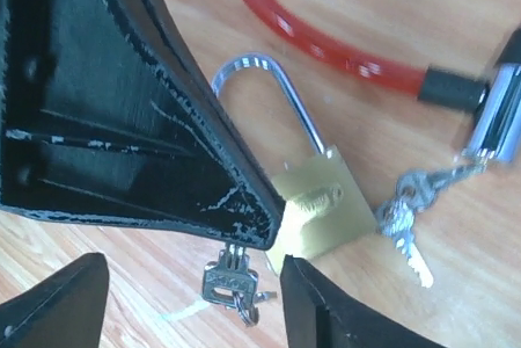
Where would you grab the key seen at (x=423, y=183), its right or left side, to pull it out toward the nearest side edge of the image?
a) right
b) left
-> a
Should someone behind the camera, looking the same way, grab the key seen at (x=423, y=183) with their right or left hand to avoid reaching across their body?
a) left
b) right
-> b
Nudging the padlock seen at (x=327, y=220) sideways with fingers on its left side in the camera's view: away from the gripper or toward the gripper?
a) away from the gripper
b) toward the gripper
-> a
